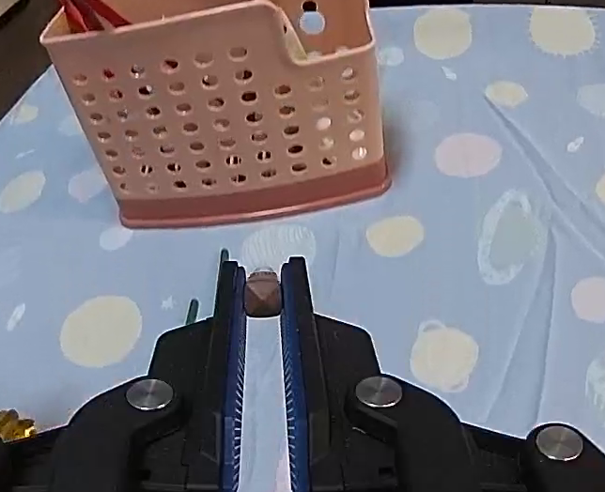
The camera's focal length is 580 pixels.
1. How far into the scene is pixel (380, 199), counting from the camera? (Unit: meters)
0.368
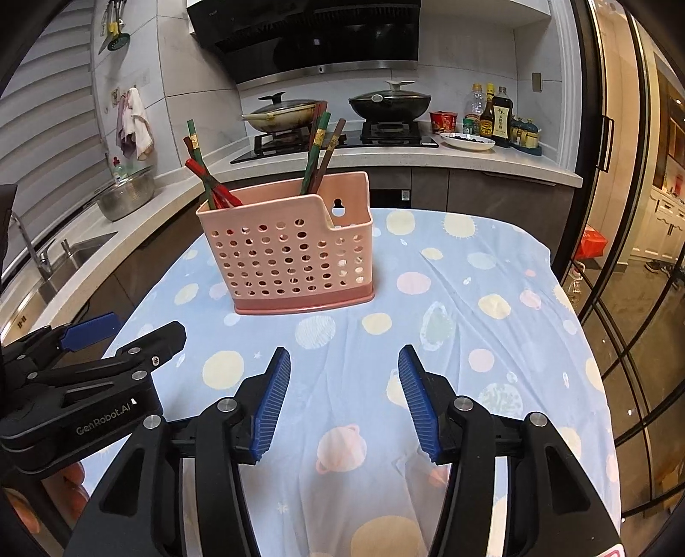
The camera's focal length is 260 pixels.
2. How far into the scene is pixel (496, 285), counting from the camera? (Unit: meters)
0.329
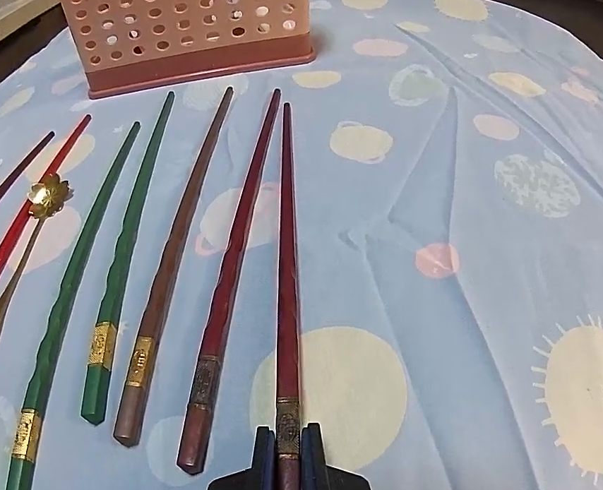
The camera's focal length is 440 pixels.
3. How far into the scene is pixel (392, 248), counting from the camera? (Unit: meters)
0.179
